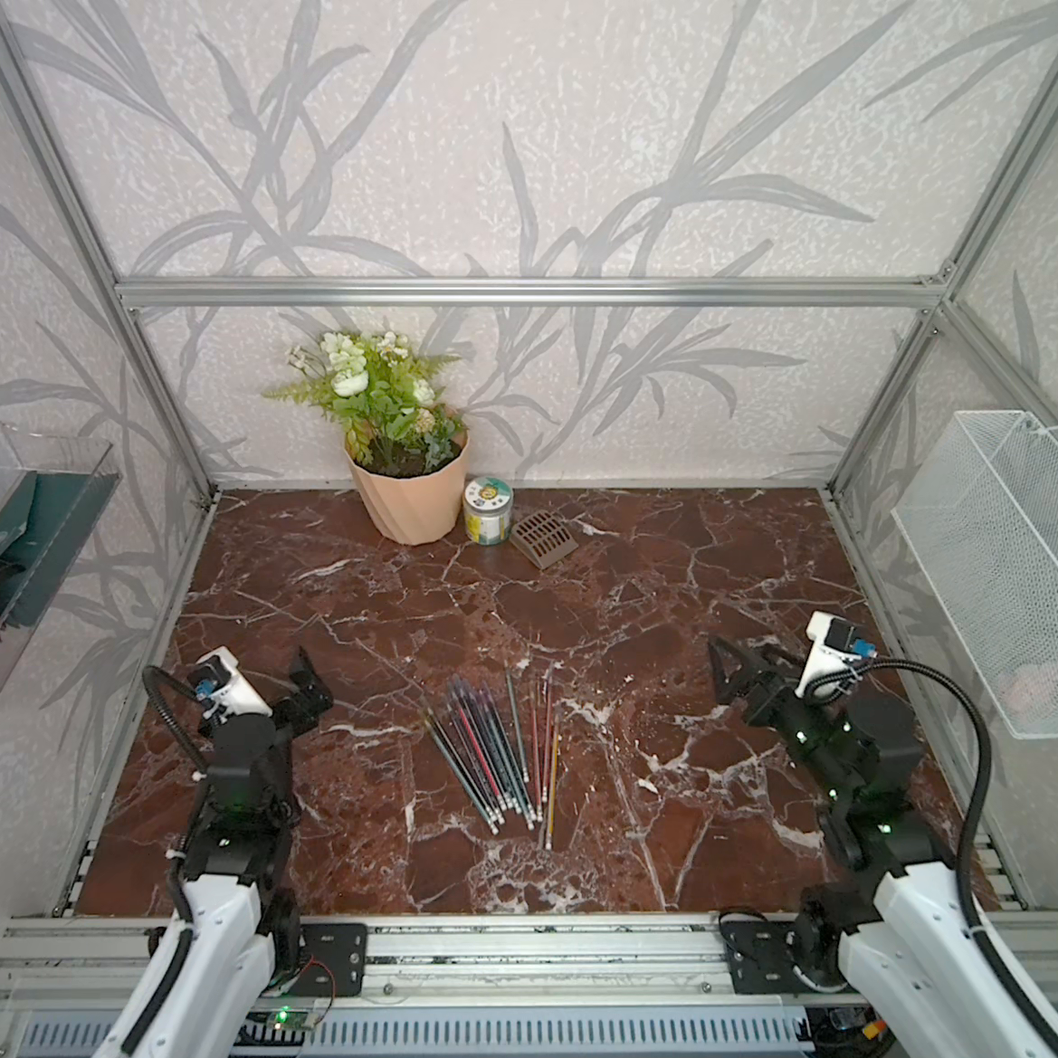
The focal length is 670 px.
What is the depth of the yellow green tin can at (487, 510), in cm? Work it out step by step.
Real size ~ 12.4 cm
Endpoints: (487, 473), (487, 547)
Size in the image = 547 - 473 = 74 px
Depth = focal length * real size / size in the image = 670 * 12.4 / 74 = 112.3 cm
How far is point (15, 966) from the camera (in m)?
0.765
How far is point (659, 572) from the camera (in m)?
1.113
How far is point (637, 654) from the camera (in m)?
1.014
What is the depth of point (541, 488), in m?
1.226
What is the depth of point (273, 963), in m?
0.645
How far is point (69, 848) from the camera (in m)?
0.879
